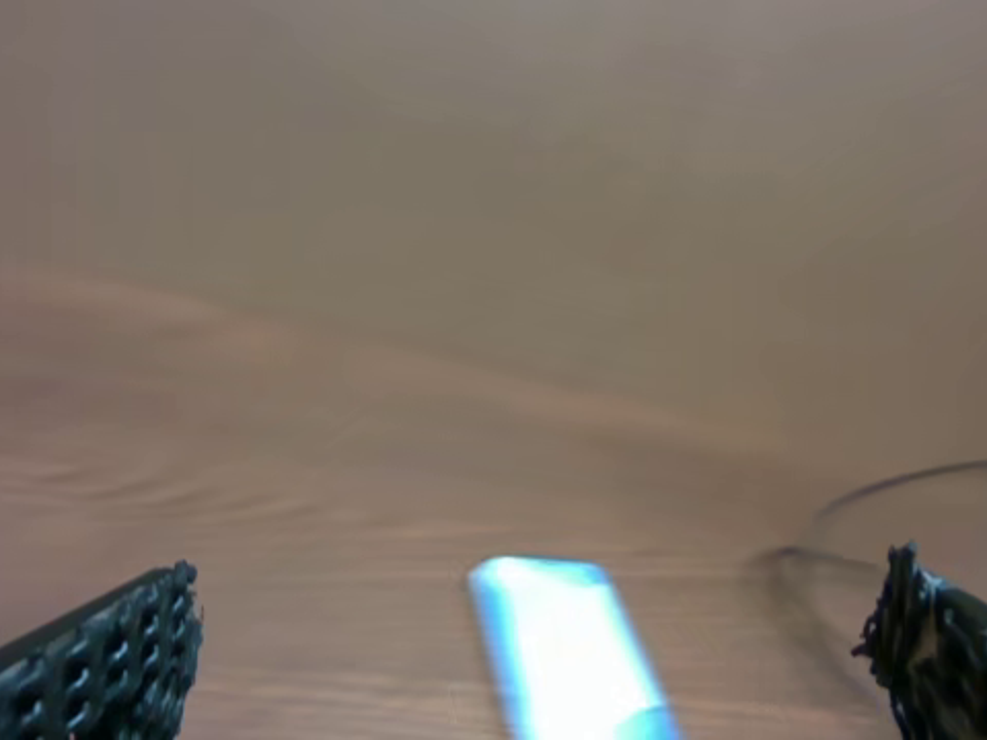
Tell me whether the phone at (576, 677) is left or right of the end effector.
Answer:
right
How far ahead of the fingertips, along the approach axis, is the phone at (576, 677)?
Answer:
approximately 0.191 m
